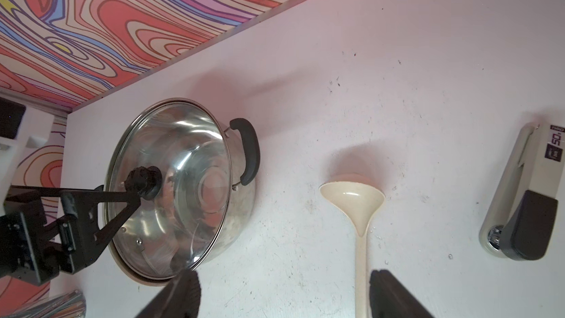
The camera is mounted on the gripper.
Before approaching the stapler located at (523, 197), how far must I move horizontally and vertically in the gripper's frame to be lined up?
right by 24.5 cm and down by 5.6 cm

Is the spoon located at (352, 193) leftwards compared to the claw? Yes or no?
no

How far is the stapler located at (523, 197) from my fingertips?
28.4 cm

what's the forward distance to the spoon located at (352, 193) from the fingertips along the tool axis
20.5 cm

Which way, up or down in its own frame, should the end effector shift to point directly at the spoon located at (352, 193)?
down

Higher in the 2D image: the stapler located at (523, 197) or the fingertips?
the stapler located at (523, 197)

